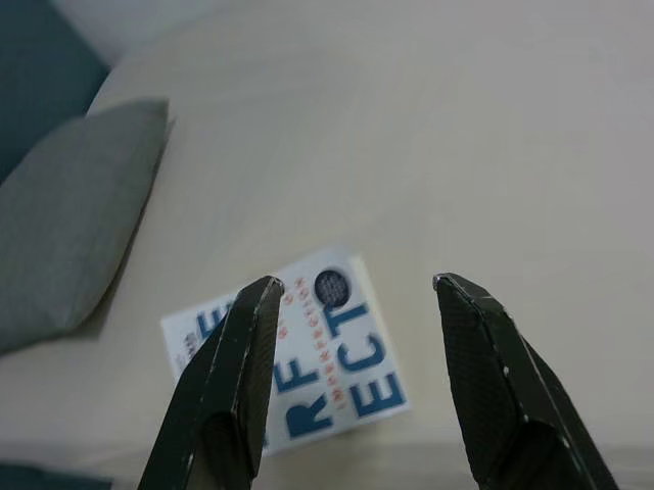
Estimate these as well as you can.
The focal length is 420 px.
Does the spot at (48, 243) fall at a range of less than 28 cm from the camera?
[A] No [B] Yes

A

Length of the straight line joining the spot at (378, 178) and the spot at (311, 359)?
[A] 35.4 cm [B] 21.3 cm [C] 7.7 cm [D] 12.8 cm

B

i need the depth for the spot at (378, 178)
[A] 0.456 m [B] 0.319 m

A

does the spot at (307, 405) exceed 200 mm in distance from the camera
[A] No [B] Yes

B

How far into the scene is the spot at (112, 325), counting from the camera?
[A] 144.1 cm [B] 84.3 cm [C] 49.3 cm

C

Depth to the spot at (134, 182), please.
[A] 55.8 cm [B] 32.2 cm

A

